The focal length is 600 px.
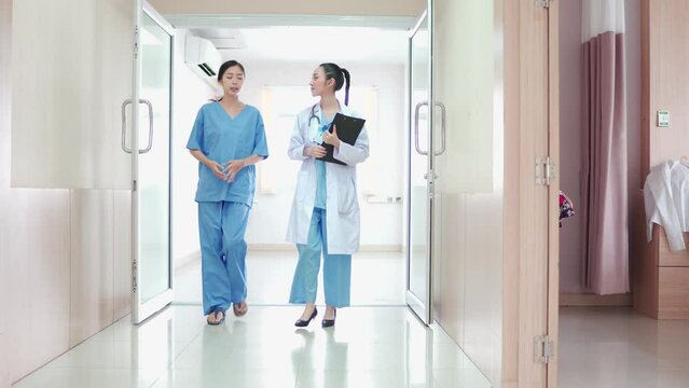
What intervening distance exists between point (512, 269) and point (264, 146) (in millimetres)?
1750

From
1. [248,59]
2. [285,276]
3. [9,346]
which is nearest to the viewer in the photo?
[9,346]

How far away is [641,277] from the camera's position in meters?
3.76

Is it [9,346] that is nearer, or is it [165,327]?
[9,346]

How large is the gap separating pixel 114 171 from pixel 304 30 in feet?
11.1

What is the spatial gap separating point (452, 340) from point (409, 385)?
79 centimetres

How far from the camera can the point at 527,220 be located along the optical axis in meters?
2.08

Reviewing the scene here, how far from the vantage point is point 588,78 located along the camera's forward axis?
12.8 ft

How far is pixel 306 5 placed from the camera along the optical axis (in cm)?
372

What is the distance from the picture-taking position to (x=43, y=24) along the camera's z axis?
8.24 ft

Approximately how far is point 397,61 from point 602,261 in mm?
4734

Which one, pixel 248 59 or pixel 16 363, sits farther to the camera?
pixel 248 59

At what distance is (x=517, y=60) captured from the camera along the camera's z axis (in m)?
2.10

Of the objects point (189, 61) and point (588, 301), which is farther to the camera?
point (189, 61)

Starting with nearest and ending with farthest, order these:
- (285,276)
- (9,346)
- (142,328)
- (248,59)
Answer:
(9,346), (142,328), (285,276), (248,59)

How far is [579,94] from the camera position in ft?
13.2

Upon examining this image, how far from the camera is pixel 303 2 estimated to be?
3725mm

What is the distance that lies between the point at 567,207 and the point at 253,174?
5.63 ft

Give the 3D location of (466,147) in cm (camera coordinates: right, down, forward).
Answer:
(57, -22, 278)

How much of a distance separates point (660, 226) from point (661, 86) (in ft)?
3.06

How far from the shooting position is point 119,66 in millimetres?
3381

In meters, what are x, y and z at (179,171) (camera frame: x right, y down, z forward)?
(-1.66, -0.22, 5.98)

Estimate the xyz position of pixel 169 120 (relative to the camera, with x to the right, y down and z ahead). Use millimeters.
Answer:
(-1170, -495, 3994)
